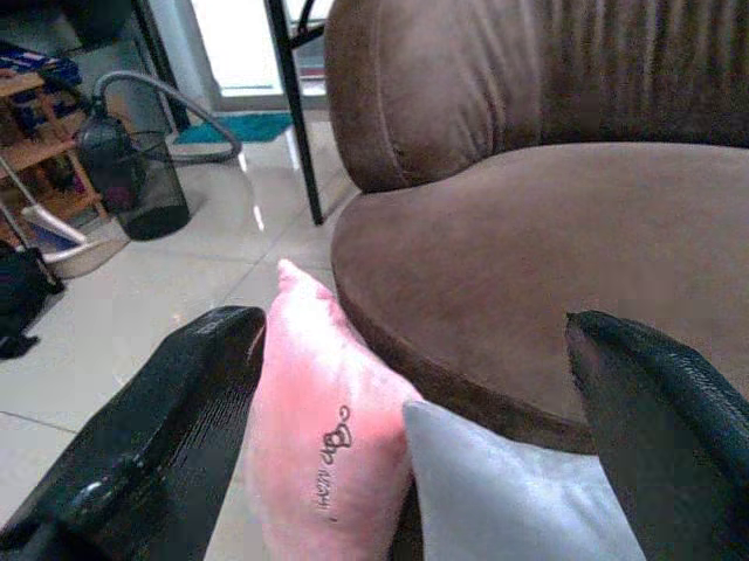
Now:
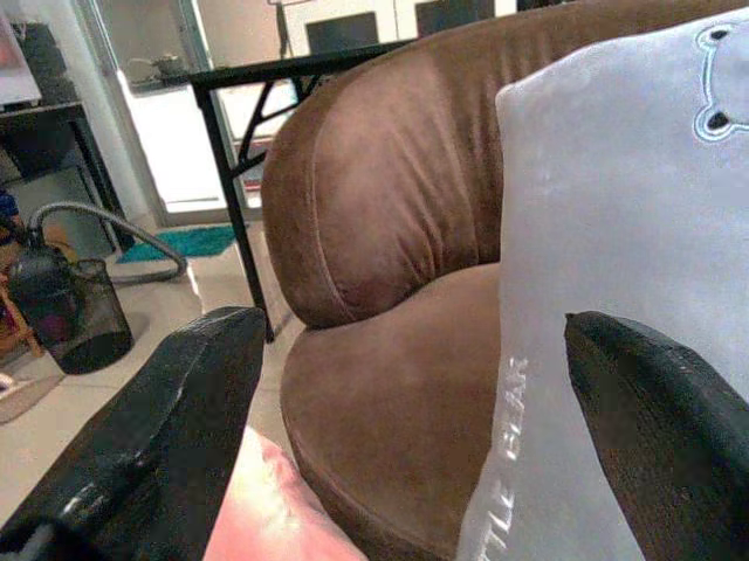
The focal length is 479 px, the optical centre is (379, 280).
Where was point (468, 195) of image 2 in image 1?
[539, 69]
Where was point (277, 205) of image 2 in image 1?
[340, 56]
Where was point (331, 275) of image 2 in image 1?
[389, 134]
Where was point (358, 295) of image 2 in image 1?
[413, 159]
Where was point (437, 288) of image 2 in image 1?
[493, 163]
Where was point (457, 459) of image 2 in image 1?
[497, 300]
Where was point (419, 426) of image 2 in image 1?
[463, 271]
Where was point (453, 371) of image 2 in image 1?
[502, 228]
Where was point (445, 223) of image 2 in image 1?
[510, 98]
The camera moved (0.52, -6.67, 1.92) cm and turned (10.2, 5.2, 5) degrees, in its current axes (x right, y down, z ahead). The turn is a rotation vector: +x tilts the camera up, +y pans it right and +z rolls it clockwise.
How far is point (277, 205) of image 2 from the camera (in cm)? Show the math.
Match in image 1: (340, 56)
Lens distortion: small
With the camera's turn undone = (340, 56) rotated by (-10.2, -5.2, -5) degrees = (285, 156)
Disparity in y = 156 - 205 = -49 px
Pixels from centre = 156 - 280 = -124 px
Depth = (focal length · move down - pixels from centre · move ahead) / disparity = (479 · (-6.67) - (-124) · 1.92) / (-49) = (-3194.93 - (-238.08)) / (-49) = -2956.85 / (-49) = 60.3 cm
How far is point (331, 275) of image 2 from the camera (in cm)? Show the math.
Match in image 1: (389, 134)
Lens distortion: small
With the camera's turn undone = (389, 134) rotated by (-10.2, -5.2, -5) degrees = (337, 224)
Disparity in y = 224 - 275 = -51 px
Pixels from centre = 224 - 280 = -56 px
Depth = (focal length · move down - pixels from centre · move ahead) / disparity = (479 · (-6.67) - (-56) · 1.92) / (-51) = (-3194.93 - (-107.52)) / (-51) = -3087.41 / (-51) = 60.5 cm
